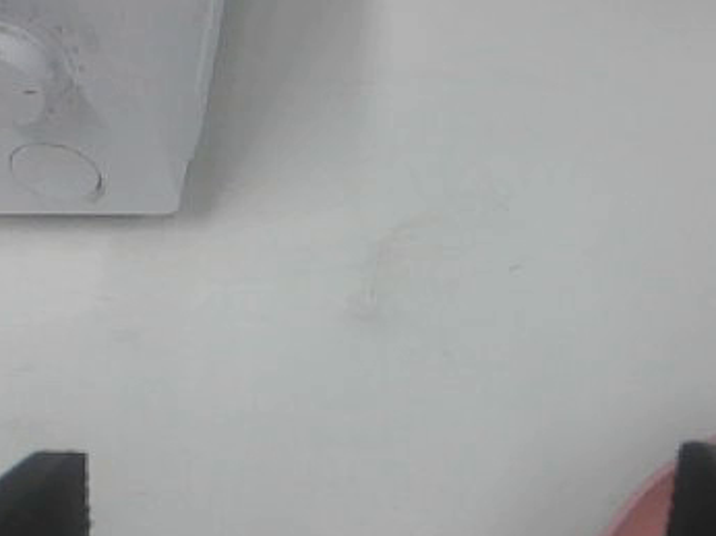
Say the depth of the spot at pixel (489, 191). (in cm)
46.4 cm
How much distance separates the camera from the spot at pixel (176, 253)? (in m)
0.451 m
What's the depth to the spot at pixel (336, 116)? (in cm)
49.5 cm
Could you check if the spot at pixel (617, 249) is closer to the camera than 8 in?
no
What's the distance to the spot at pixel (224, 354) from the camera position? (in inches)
16.5 in
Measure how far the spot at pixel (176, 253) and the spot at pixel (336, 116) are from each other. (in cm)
10.5 cm
